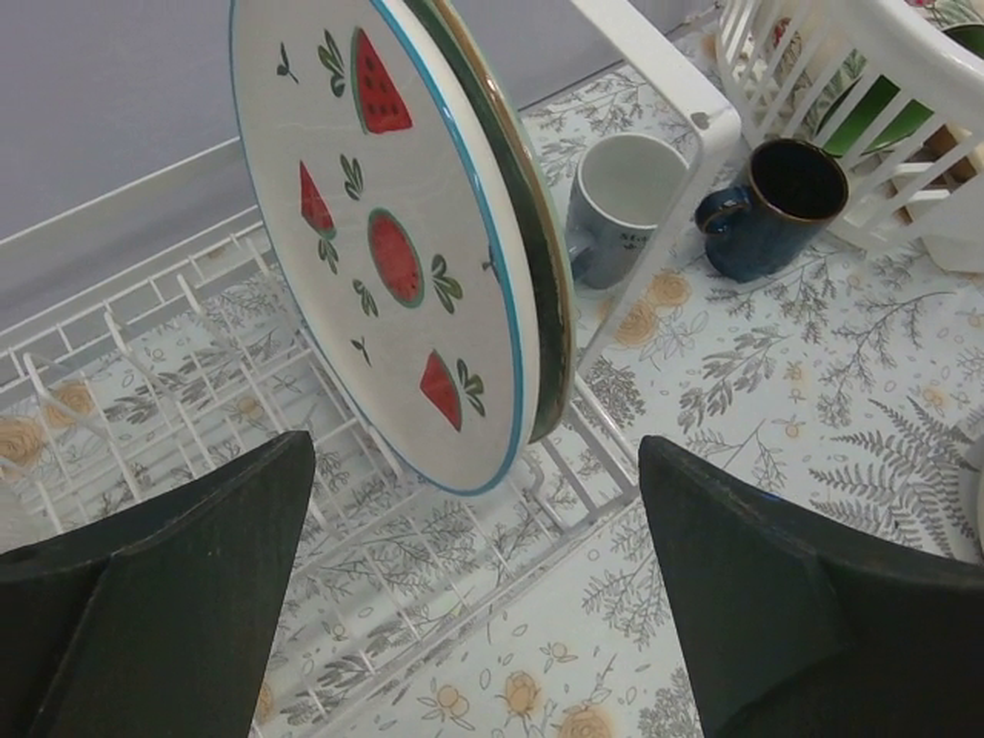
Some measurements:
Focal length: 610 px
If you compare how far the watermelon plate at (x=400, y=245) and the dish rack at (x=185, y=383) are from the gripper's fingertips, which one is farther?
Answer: dish rack
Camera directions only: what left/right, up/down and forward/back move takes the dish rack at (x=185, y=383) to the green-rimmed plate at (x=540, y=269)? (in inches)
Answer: right: 8, up: 1 and back: 8
